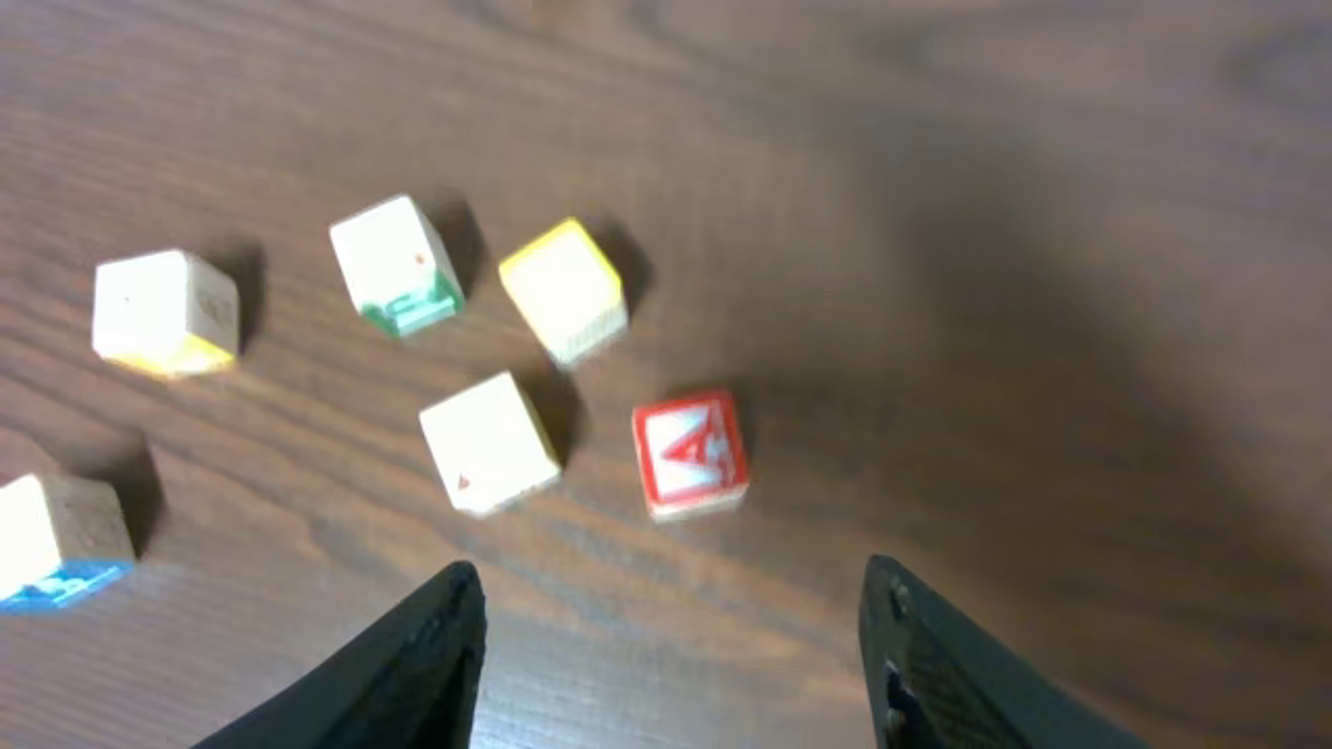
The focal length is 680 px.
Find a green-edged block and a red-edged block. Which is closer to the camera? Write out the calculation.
Green-edged block: at (427, 304), depth: about 23.4 cm
Red-edged block: at (687, 433), depth: about 19.8 cm
Compare the depths: 19.8 < 23.4
Closer: red-edged block
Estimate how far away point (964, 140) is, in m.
0.257
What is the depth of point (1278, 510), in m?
0.212
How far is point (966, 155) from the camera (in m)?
0.256
